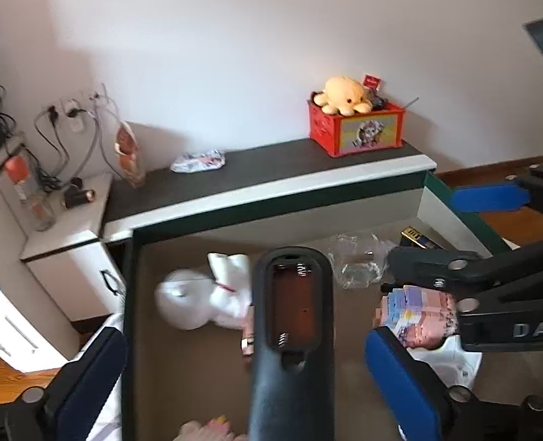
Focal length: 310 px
Kindly provide the distance between pixel (363, 93) and pixel (191, 221).
A. 0.663 m
B. 0.955 m
=> B
If I'm looking through this camera, how far away is pixel (191, 221)?
A. 0.237 m
B. 0.957 m
C. 0.601 m
D. 0.378 m
=> A
Which is the far one, pixel (103, 83) or pixel (249, 154)?
A. pixel (103, 83)
B. pixel (249, 154)
=> B
